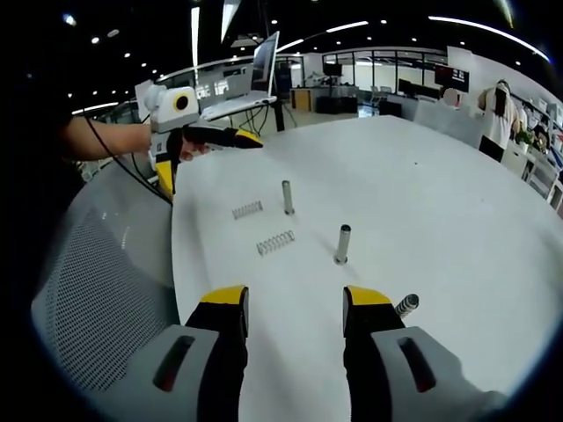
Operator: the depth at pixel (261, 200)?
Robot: 343 millimetres, roughly.
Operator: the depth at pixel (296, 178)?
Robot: 396 millimetres, roughly.
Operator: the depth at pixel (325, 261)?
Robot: 223 millimetres, roughly.
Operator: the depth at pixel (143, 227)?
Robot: 255 millimetres, roughly.
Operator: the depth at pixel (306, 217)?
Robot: 293 millimetres, roughly.
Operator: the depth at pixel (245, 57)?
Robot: 4033 millimetres, roughly.
